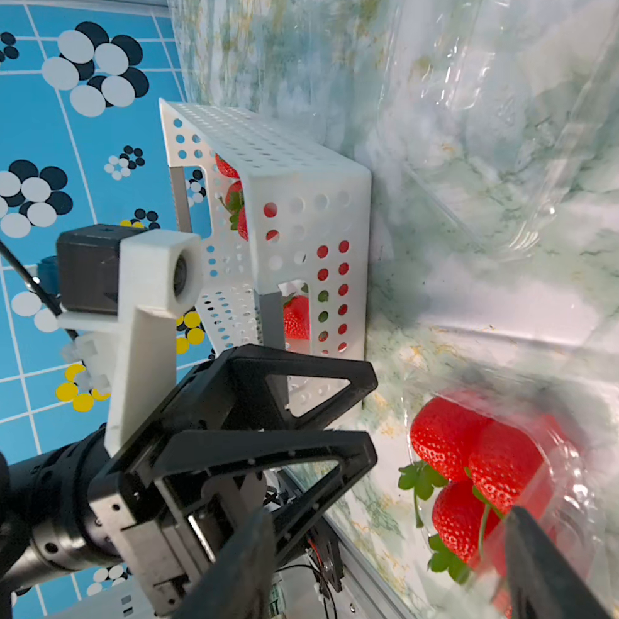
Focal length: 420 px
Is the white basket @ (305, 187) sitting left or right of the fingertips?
Left.
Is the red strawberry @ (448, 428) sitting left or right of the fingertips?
Right.
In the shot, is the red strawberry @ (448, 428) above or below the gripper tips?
Above.
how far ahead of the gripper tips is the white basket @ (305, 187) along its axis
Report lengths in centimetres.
16 cm.
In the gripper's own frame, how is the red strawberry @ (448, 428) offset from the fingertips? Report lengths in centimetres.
3 cm right, then 5 cm down, then 9 cm forward.
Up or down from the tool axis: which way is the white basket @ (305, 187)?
Up.
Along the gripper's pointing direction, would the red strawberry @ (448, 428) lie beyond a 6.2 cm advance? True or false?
True.
